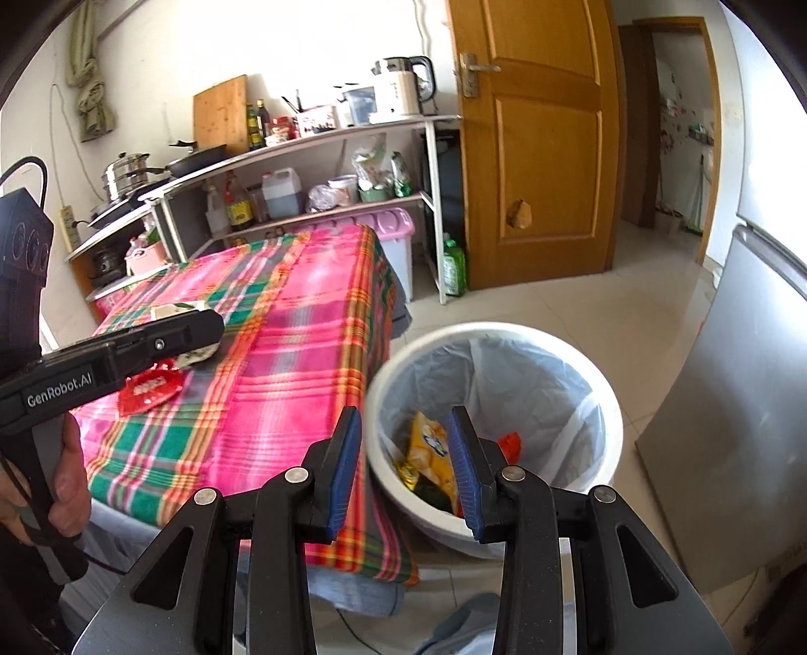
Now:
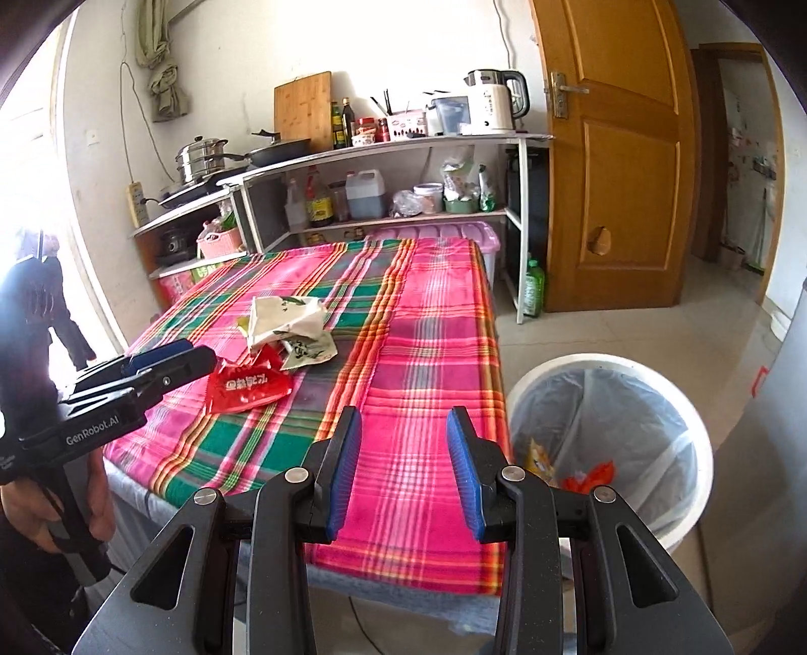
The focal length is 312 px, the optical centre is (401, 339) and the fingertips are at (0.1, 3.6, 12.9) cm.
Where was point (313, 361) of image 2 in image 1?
[198, 358]
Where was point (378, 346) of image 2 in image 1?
[254, 339]
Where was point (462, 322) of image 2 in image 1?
[333, 306]
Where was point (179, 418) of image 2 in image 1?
[100, 426]
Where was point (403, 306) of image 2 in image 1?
[283, 298]
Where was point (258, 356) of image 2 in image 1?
[157, 361]
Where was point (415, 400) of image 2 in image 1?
[277, 384]
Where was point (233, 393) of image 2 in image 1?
[139, 396]
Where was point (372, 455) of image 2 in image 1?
[234, 437]
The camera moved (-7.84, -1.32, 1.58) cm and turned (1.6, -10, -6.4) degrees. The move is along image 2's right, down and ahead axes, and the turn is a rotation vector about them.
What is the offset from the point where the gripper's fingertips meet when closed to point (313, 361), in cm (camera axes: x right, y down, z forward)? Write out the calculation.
Match in image 1: (198, 358)
Lens distortion: too large to triangulate
Estimated depth ≈ 29.9 cm
Right of the camera ≈ -8.7 cm
Down from the camera ≈ 2.2 cm
From the fingertips = (right, down, depth) - fingertips = (-8.7, 2.2, 29.9) - (0.1, 3.6, 12.9) = (-8.8, -1.4, 17.0) cm
Between the fingers? no
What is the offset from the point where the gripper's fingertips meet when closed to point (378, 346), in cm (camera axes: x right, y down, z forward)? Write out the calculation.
Match in image 1: (254, 339)
Lens distortion: too large to triangulate
Estimated depth ≈ 31.6 cm
Right of the camera = (x - centre x) · depth / focal length = (378 - 401) · 31.6 / 312 = -2.3 cm
Down from the camera = (y - centre y) · depth / focal length = (346 - 339) · 31.6 / 312 = 0.7 cm
From the fingertips = (right, down, depth) - fingertips = (-2.3, 0.7, 31.6) - (0.1, 3.6, 12.9) = (-2.4, -2.9, 18.7) cm
Between the fingers? no
